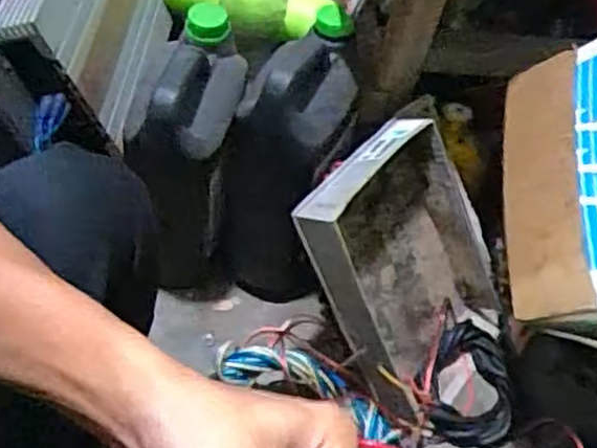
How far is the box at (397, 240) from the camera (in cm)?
87.4
